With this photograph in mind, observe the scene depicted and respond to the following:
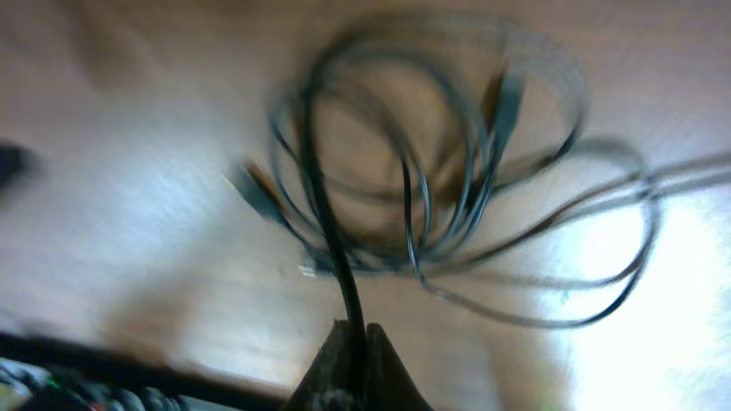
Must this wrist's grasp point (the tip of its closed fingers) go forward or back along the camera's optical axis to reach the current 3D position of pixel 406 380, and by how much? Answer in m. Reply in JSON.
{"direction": "back", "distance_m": 0.031}

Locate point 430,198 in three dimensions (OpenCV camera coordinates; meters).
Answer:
(0.042, -0.004, 0.233)

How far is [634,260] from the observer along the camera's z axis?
217 mm

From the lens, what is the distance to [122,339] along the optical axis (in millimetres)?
403

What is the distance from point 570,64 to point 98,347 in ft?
1.740

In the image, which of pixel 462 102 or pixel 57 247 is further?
pixel 57 247

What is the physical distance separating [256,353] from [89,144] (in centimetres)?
22.9

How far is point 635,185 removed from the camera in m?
0.198

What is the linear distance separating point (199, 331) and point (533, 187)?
12.82 inches

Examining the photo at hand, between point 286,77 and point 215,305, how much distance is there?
221 mm

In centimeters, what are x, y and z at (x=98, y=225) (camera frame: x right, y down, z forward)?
(-23.4, 1.9, 32.7)

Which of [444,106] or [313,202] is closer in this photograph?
[444,106]

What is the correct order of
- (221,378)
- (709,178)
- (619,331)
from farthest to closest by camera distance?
(221,378)
(619,331)
(709,178)

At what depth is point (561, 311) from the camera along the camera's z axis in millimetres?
245

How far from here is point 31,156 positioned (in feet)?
1.015

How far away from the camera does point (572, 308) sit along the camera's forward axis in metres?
0.242

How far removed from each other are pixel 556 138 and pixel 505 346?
6.19 inches

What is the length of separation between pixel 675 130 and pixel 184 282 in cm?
36.5

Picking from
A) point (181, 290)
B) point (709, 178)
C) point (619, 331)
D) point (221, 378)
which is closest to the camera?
point (709, 178)

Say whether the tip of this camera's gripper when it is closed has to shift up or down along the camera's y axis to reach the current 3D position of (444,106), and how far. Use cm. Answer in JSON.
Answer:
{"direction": "up", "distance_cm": 8.9}

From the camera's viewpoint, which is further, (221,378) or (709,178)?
(221,378)

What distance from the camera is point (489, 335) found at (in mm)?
269

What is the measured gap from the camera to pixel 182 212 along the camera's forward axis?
0.294 m

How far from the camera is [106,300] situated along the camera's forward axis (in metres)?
0.377

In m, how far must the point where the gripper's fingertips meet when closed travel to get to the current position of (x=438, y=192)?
0.149

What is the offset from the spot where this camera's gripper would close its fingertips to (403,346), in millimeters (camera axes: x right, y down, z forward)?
(33, 79, 203)

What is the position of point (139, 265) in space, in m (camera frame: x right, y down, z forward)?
(-0.204, 0.056, 0.337)
